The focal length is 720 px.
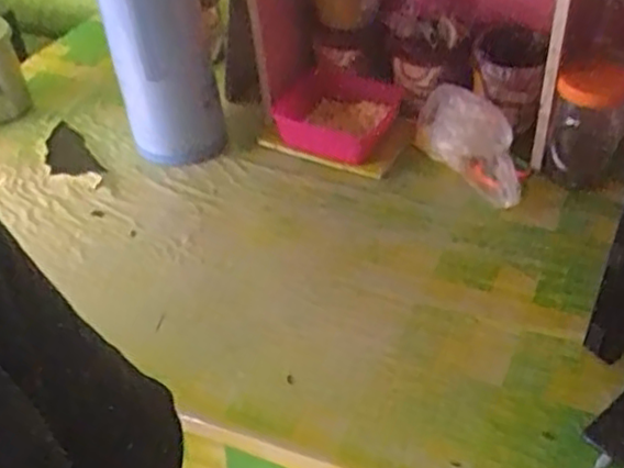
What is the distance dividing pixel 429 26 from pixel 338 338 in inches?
21.35

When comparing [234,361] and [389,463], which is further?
[234,361]

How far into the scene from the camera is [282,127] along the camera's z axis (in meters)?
1.16

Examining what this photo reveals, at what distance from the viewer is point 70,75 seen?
1.39m

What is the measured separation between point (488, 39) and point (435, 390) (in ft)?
1.82

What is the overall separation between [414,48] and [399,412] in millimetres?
646

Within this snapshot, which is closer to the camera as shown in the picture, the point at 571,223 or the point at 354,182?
the point at 571,223

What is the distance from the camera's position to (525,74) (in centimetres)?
104.8

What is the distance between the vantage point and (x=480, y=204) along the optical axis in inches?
40.16

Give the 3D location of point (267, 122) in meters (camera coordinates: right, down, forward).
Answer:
(-0.065, -0.170, 1.174)

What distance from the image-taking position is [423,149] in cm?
108.5

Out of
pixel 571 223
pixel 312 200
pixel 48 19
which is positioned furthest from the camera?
pixel 48 19

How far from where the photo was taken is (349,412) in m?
0.77

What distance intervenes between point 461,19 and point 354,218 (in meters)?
0.33

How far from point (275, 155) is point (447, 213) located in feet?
1.00

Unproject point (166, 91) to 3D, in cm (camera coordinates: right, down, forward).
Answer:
(-20.0, -19.5, 108.7)

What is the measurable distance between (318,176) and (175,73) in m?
0.24

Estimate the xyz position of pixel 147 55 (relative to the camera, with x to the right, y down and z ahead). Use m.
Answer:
(-0.217, -0.236, 1.056)

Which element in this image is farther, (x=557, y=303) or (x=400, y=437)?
(x=557, y=303)

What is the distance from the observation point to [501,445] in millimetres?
716

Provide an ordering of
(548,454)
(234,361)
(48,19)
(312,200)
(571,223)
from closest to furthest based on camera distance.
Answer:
(548,454) → (234,361) → (571,223) → (312,200) → (48,19)

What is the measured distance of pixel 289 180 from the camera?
111.9 cm

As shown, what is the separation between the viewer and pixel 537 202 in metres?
1.02
